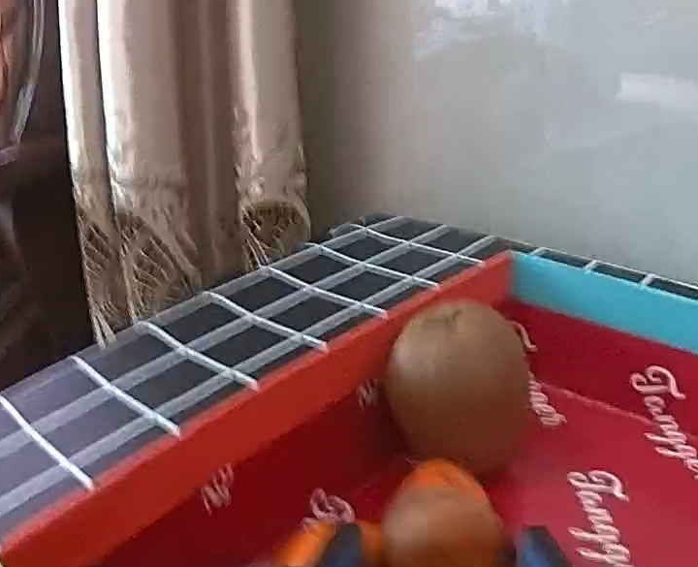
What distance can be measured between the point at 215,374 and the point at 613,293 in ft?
0.605

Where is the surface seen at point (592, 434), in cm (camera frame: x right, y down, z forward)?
(9.6, 5.9, 26.9)

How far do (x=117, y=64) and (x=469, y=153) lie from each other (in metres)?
0.287

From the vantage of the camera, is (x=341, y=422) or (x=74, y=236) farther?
(x=74, y=236)

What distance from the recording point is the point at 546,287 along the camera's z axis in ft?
0.961

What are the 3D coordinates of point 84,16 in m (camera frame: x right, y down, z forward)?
(-0.222, -0.223, 0.543)

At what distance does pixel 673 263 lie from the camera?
45.6 centimetres

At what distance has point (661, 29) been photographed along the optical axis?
1.363 feet

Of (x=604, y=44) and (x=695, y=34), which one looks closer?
(x=695, y=34)

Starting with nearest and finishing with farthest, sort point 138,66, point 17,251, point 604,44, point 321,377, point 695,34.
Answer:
1. point 321,377
2. point 695,34
3. point 604,44
4. point 138,66
5. point 17,251

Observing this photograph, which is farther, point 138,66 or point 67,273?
point 67,273

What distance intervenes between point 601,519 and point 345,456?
0.091m

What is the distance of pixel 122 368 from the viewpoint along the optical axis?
349 mm

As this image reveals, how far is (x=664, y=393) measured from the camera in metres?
0.267

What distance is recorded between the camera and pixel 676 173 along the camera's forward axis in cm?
43.7

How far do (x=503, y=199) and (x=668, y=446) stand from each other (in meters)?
0.307

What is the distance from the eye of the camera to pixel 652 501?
229 mm

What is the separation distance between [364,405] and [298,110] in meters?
0.390

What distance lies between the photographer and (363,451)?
25.0cm

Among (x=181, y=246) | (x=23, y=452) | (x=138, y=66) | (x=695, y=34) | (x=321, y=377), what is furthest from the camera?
(x=181, y=246)

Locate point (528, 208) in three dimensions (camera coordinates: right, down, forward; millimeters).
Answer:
(132, -57, 522)

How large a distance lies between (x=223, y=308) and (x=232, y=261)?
0.229 metres

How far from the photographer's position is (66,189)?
665mm
